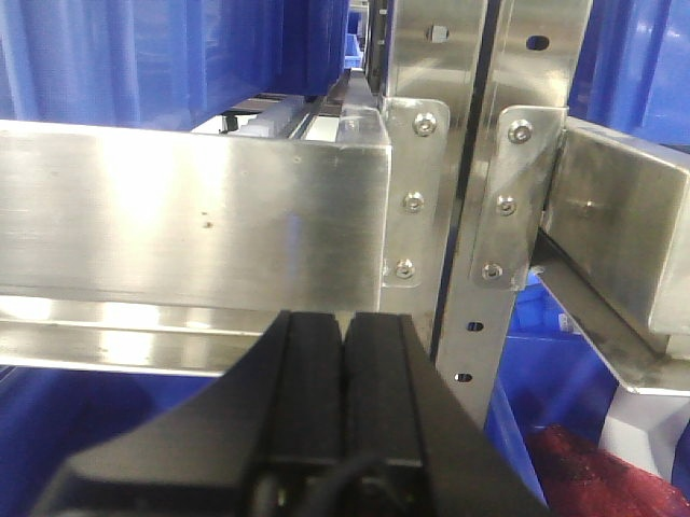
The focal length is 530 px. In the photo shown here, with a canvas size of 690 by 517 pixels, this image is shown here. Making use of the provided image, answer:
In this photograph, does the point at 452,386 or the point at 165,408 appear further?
the point at 165,408

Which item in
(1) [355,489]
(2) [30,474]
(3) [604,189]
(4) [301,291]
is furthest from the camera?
(2) [30,474]

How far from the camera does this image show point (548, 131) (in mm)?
316

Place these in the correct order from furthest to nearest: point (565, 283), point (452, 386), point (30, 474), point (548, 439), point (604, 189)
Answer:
point (548, 439) → point (30, 474) → point (452, 386) → point (565, 283) → point (604, 189)

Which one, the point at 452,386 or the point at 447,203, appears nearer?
the point at 447,203

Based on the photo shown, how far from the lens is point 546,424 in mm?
870

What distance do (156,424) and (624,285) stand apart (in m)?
0.246

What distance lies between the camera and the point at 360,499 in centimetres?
6.5

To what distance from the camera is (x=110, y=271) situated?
21.4 centimetres

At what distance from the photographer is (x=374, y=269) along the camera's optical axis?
0.680ft

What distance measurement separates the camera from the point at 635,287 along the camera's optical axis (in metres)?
0.245

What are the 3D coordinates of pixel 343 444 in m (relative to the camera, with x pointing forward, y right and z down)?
(0.072, 0.001, 0.028)

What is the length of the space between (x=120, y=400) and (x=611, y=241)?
32.12 inches

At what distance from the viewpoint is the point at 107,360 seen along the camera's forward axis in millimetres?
228

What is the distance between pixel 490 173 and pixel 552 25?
0.086 metres

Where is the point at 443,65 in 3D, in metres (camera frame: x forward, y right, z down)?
(0.303, 0.063, -0.096)

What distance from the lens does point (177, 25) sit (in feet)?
0.931

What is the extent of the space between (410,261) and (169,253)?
0.185 m

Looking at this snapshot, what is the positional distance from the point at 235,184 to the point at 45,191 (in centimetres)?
7.1

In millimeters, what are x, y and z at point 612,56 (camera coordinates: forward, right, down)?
(449, 234, -149)

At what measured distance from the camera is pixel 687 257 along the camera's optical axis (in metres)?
0.216

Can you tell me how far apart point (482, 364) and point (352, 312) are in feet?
0.684
